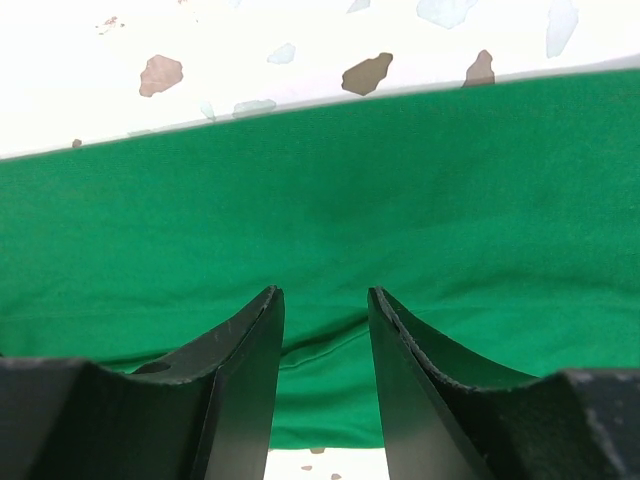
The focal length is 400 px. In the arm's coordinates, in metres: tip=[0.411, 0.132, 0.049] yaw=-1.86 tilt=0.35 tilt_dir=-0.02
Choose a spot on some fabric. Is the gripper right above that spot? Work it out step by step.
Fabric: pixel (485, 202)
Where the gripper would land: (332, 244)
Offset right in the image ~ 0.064 m
Offset up in the image ~ 0.024 m
Image right, in the arm's axes = (cos(yaw), sin(yaw)) = (cos(-1.86), sin(-1.86)) = (-0.285, -0.958)
Image up, in the arm's axes = (-sin(yaw), cos(yaw)) = (0.958, -0.285)
Move = offset right * image right + offset up * image up = 0.064 * (-0.285, -0.958) + 0.024 * (0.958, -0.285) = (0.005, -0.068) m
Goal = tip + move = (0.411, 0.132) + (0.005, -0.068) = (0.416, 0.064) m
Distance to move = sqrt(0.005**2 + (-0.068)**2) = 0.068 m
Lined up (within 0.02 m)? 0.068 >= 0.02, so no
